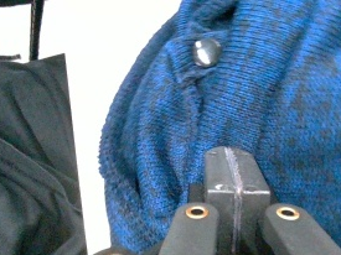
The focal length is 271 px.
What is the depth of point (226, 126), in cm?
12.5
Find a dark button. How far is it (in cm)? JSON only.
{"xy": [207, 52], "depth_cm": 13.5}
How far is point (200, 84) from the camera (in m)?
0.135
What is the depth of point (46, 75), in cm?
26.5
